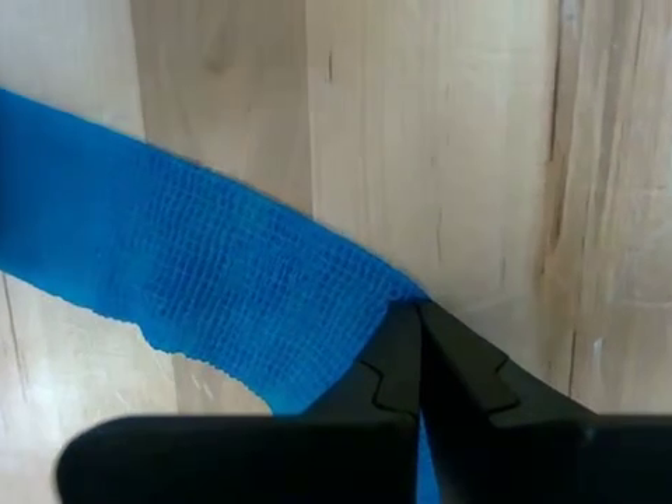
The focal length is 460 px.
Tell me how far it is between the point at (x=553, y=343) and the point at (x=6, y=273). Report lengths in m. It comes to 0.134 m.
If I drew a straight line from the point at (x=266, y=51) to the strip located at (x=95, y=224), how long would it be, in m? roughly 0.057 m
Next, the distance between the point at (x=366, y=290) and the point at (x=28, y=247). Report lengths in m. It comes to 0.082 m.
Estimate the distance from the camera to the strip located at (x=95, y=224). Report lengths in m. 0.110 m, roughly.
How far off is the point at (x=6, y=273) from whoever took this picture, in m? The camera is 0.120 m from the point at (x=6, y=273).
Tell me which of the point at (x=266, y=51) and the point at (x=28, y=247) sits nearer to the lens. I'd say the point at (x=266, y=51).
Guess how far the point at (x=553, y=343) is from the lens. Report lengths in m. It's 0.100 m away.
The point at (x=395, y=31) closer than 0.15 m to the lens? Yep.
